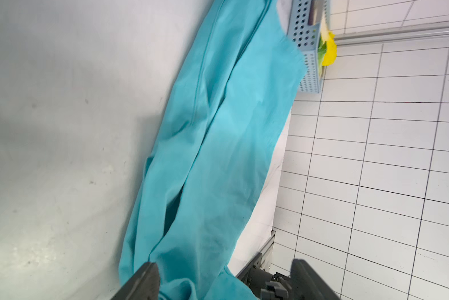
Question: How much more must the gripper move forward for its fingers to be level with the teal cloth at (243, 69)?
Answer: Roughly 22.3 cm

Question: Am I to the right of the teal cloth, meaning I should slide left?
Answer: No

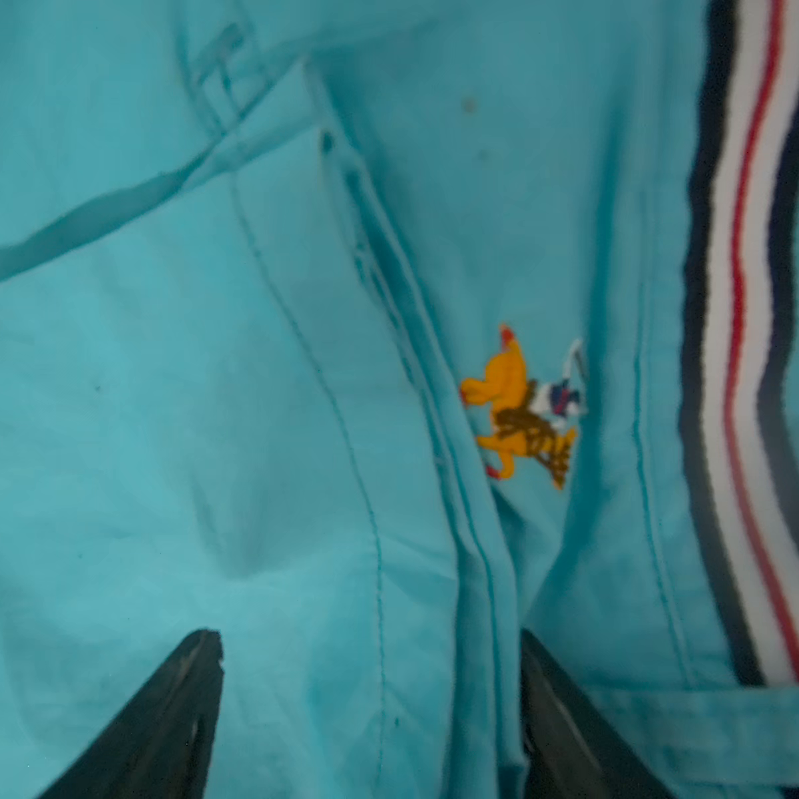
Question: How much more must the gripper move forward for its fingers to be level with the cloth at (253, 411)?
Answer: Roughly 1.7 cm

Question: Am I to the right of the cloth, meaning I should slide left?
Answer: Yes

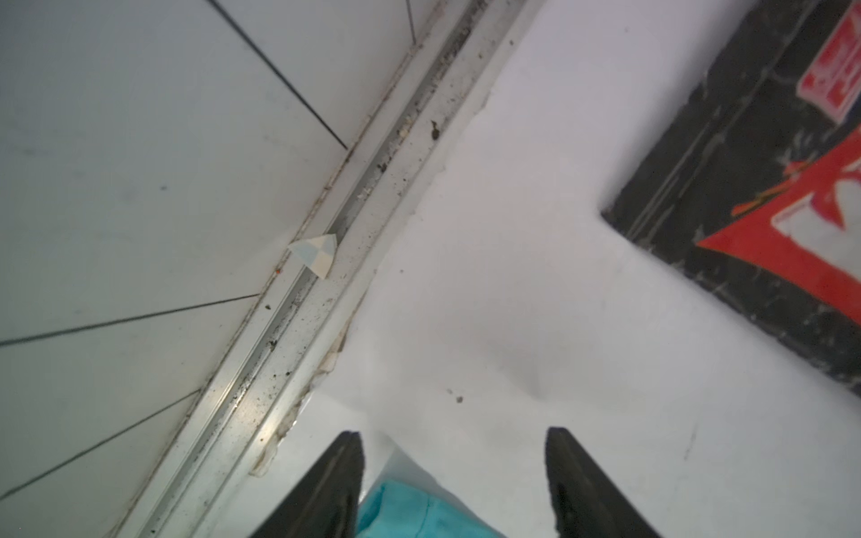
Question: Am I to the right of the teal cloth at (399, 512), meaning I should slide left?
Answer: Yes

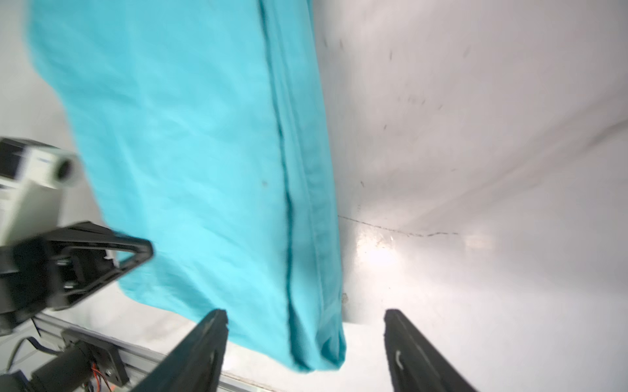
Question: Am I to the right of the cloth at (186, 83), meaning I should slide left?
Answer: Yes

